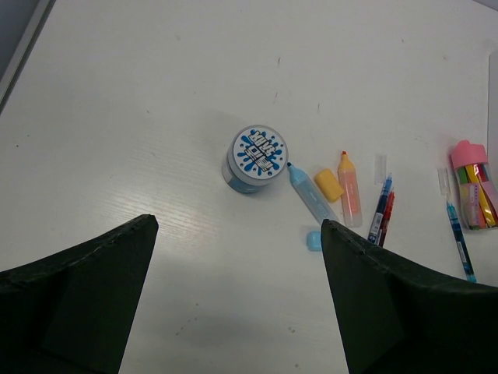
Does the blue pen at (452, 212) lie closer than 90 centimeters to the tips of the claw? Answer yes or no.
yes
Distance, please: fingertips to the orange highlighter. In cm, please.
28.9 centimeters
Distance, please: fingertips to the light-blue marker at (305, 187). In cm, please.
25.6 centimeters
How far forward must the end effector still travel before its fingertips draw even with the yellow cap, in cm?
17.7 centimeters
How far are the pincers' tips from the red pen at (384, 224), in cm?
33.0 centimeters
